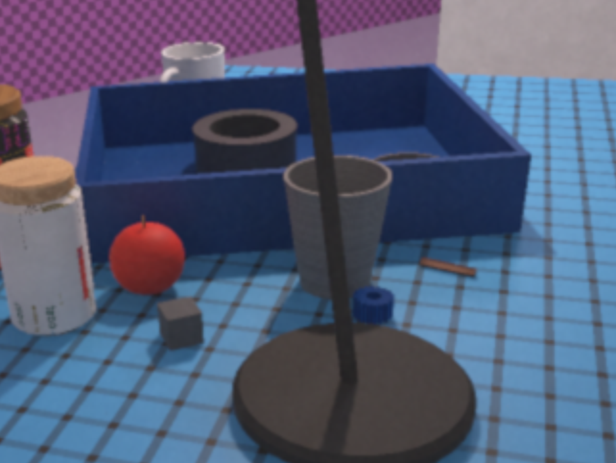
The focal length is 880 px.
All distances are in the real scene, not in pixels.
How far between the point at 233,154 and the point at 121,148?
0.189m

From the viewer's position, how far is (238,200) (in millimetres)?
779

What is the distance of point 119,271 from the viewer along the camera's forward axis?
0.705 meters

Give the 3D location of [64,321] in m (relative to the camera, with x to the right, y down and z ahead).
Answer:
(-0.187, 0.069, 0.663)

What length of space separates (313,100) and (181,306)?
0.207 m

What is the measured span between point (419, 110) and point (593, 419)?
1.852ft

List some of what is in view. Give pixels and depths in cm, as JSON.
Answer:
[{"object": "cube", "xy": [181, 323], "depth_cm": 64.9}, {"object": "cup", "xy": [354, 214], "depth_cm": 68.4}, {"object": "jar", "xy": [43, 244], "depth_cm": 63.1}]

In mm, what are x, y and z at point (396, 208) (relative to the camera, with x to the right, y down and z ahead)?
(77, -20, 808)

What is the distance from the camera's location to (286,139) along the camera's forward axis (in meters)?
0.931

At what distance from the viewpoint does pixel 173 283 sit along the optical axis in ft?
2.374

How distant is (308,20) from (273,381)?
233 mm

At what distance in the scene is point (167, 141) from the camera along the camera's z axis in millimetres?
1048

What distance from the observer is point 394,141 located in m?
1.049

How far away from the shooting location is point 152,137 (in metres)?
1.043

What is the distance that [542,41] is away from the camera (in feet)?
8.333
